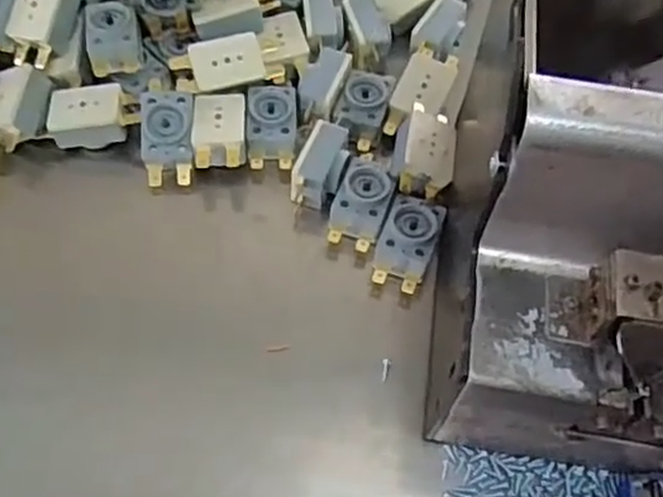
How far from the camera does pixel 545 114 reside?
223mm

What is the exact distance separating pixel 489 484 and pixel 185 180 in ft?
0.692

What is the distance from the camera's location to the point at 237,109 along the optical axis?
0.381m

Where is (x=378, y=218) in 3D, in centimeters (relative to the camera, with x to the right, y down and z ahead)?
(2.3, -1.5, 35.6)

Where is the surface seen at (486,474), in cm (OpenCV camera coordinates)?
(6.6, 9.7, 30.6)

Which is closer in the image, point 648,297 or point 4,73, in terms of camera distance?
point 648,297

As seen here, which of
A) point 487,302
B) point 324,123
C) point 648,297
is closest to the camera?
point 648,297

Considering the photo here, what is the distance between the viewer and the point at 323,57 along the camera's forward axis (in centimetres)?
39.8

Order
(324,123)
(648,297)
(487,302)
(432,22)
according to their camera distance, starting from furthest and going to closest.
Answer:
(432,22)
(324,123)
(487,302)
(648,297)

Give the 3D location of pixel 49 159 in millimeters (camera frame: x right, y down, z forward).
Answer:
(-155, -49, 396)

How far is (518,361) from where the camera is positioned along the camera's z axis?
0.250 meters

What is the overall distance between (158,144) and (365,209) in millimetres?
112

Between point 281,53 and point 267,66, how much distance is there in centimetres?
1.1

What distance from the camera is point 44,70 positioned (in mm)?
385

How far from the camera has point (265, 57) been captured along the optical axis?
39.9 cm

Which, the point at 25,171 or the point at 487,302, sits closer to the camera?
the point at 487,302

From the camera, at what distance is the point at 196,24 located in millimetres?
397

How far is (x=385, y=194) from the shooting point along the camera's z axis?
1.185ft

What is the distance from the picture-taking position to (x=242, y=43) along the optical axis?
0.390 m

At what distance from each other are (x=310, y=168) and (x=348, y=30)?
106 millimetres

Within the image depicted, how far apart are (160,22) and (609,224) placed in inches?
10.69

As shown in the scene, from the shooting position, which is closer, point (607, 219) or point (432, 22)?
point (607, 219)

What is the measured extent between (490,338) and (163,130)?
8.08 inches
